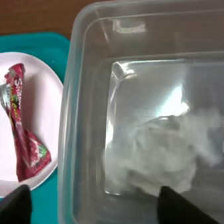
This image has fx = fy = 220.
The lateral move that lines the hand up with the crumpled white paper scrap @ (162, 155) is 7.6 cm right.
